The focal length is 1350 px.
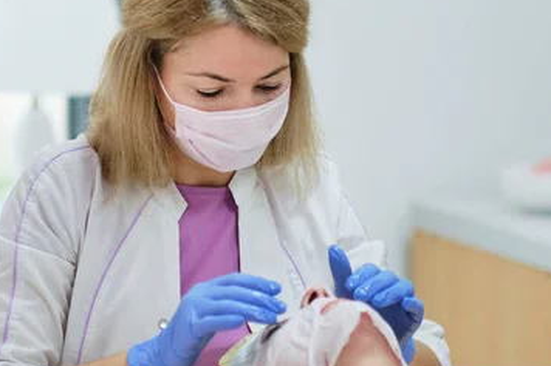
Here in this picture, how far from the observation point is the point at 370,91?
2847 millimetres

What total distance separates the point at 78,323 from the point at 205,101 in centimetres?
33

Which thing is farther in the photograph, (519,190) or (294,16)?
(519,190)

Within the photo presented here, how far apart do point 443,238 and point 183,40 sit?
1198 millimetres

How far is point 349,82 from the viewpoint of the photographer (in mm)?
2832

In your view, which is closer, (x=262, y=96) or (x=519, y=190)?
(x=262, y=96)

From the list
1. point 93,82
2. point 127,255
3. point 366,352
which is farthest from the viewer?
point 93,82

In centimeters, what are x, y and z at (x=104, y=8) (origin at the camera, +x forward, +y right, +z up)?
(256, -32, 33)

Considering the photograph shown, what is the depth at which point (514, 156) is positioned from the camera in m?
2.97

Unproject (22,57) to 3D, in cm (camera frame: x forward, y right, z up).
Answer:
(247, -46, 23)

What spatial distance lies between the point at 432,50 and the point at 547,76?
0.90 ft

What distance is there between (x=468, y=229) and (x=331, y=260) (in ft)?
3.43

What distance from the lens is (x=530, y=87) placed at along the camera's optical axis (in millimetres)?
2944

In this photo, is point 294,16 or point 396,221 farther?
point 396,221

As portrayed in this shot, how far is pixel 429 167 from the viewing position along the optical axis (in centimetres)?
292

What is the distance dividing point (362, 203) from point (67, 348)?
121cm

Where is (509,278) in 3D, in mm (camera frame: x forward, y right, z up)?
(2571, 450, -184)

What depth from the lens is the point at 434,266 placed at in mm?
2838

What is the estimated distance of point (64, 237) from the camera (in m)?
1.77

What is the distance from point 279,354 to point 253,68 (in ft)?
1.33

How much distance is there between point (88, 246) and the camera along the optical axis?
1.77 m

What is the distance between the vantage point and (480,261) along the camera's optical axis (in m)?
2.67

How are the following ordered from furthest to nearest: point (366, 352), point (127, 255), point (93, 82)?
1. point (93, 82)
2. point (127, 255)
3. point (366, 352)
